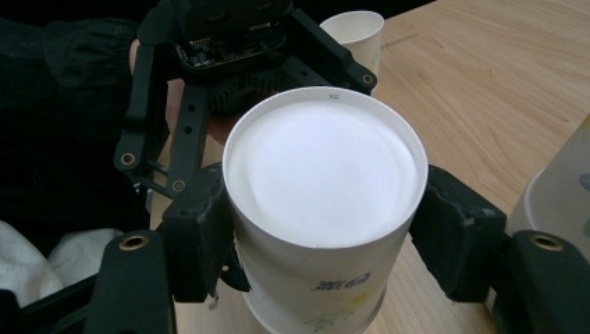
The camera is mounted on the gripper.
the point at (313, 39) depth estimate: 15.0 cm
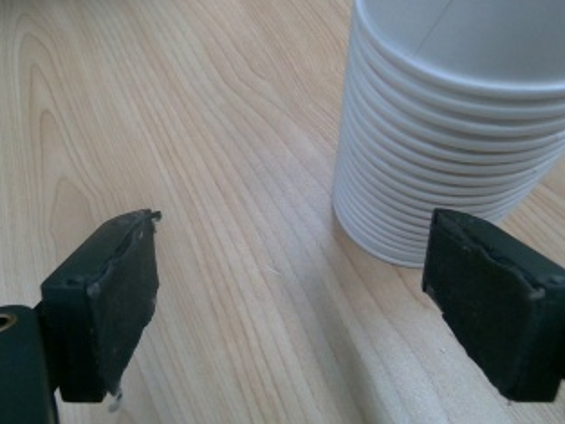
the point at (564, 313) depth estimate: 6.6 cm
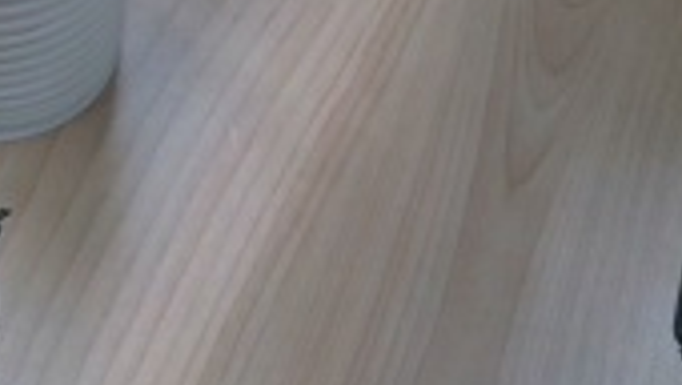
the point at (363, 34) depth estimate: 27.1 cm
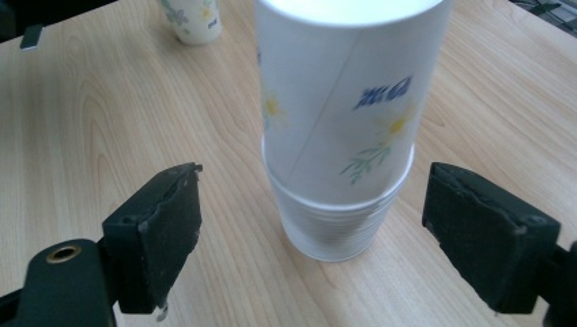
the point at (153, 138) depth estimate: 28.4 cm
